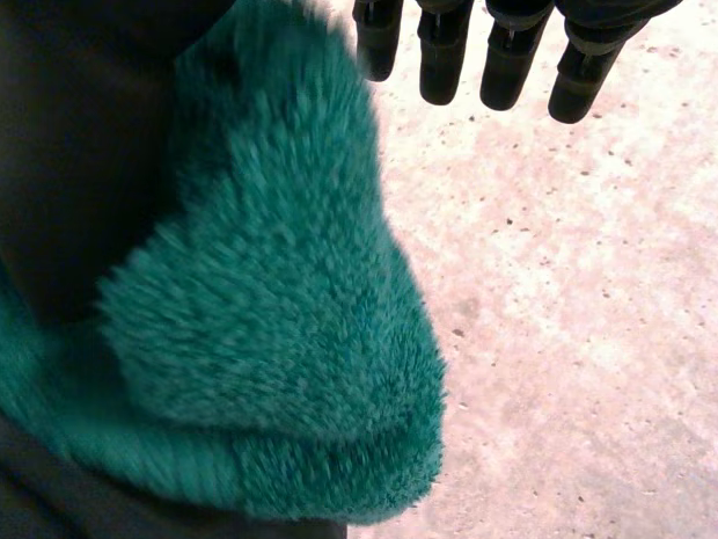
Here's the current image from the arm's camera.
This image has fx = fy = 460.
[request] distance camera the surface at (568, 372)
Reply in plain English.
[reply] The camera is separated from the surface at (568, 372) by 52.0 cm.
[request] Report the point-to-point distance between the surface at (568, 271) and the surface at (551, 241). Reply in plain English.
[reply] The surface at (568, 271) and the surface at (551, 241) are 3.9 cm apart.
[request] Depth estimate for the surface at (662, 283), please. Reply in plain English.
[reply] The picture puts the surface at (662, 283) at a depth of 52.6 cm.
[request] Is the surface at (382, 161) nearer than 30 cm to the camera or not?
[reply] Nope
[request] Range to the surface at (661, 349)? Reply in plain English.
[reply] Seen from the camera, the surface at (661, 349) lies at a depth of 51.9 cm.
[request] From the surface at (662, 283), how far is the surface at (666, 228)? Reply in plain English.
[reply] The segment joining the surface at (662, 283) and the surface at (666, 228) has a length of 6.4 cm.
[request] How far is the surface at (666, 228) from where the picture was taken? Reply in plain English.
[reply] From the viewpoint of this photo, the surface at (666, 228) is 53.1 cm away.
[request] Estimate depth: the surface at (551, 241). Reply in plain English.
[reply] From where the picture was taken, the surface at (551, 241) is about 53.4 cm away.
